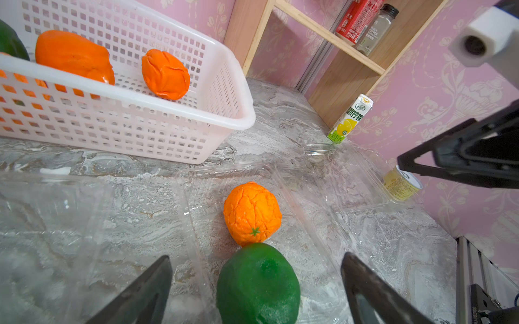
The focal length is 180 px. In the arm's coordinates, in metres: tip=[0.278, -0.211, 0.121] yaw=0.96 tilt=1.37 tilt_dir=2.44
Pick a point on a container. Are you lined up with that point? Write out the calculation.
Container: at (209, 184)
Where the gripper would land if lowered vertically: (200, 315)
Offset right in the image ≈ -0.022 m (measured in the arm's xy plane; from this camera angle, the point appears right of the landing spot)
Offset up in the image ≈ 0.137 m
Image right, in the arm's axes = (cos(yaw), sin(yaw)) = (cos(0.96), sin(0.96)) = (0.574, 0.819)
Image up, in the arm's axes = (-sin(yaw), cos(yaw)) = (-0.819, 0.574)
Move = offset right × image right + offset up × image up = -0.022 × (0.574, 0.819) + 0.137 × (-0.819, 0.574) = (-0.125, 0.061) m
Goal = tip + move = (0.278, -0.211) + (-0.125, 0.061) = (0.153, -0.150) m
Distance to move = √((-0.125)² + 0.061²) = 0.139 m
Lined up (within 0.02 m)? 0.139 ≥ 0.02, so no
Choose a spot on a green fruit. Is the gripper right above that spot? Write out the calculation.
Green fruit: at (258, 292)
Where the gripper would land if lowered vertically: (200, 315)
Offset right in the image ≈ 0.028 m
Offset up in the image ≈ 0.006 m
Image right, in the arm's axes = (cos(yaw), sin(yaw)) = (cos(0.96), sin(0.96)) = (0.574, 0.819)
Image up, in the arm's axes = (-sin(yaw), cos(yaw)) = (-0.819, 0.574)
Move = offset right × image right + offset up × image up = 0.028 × (0.574, 0.819) + 0.006 × (-0.819, 0.574) = (0.011, 0.026) m
Goal = tip + move = (0.278, -0.211) + (0.011, 0.026) = (0.289, -0.185) m
Distance to move = √(0.011² + 0.026²) = 0.028 m
Lined up (within 0.02 m)? 0.028 ≥ 0.02, so no
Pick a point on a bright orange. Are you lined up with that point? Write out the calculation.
Bright orange: at (251, 207)
Where the gripper would land if lowered vertically: (200, 315)
Offset right in the image ≈ 0.019 m
Offset up in the image ≈ 0.076 m
Image right, in the arm's axes = (cos(yaw), sin(yaw)) = (cos(0.96), sin(0.96)) = (0.574, 0.819)
Image up, in the arm's axes = (-sin(yaw), cos(yaw)) = (-0.819, 0.574)
Move = offset right × image right + offset up × image up = 0.019 × (0.574, 0.819) + 0.076 × (-0.819, 0.574) = (-0.051, 0.059) m
Goal = tip + move = (0.278, -0.211) + (-0.051, 0.059) = (0.227, -0.152) m
Distance to move = √((-0.051)² + 0.059²) = 0.078 m
Lined up (within 0.02 m)? 0.078 ≥ 0.02, so no
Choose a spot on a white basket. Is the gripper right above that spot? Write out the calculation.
White basket: at (121, 119)
Where the gripper would land if lowered vertically: (200, 315)
Offset right in the image ≈ -0.124 m
Offset up in the image ≈ 0.117 m
Image right, in the arm's axes = (cos(yaw), sin(yaw)) = (cos(0.96), sin(0.96)) = (0.574, 0.819)
Image up, in the arm's axes = (-sin(yaw), cos(yaw)) = (-0.819, 0.574)
Move = offset right × image right + offset up × image up = -0.124 × (0.574, 0.819) + 0.117 × (-0.819, 0.574) = (-0.167, -0.034) m
Goal = tip + move = (0.278, -0.211) + (-0.167, -0.034) = (0.111, -0.245) m
Distance to move = √((-0.167)² + (-0.034)²) = 0.170 m
Lined up (within 0.02 m)? 0.170 ≥ 0.02, so no
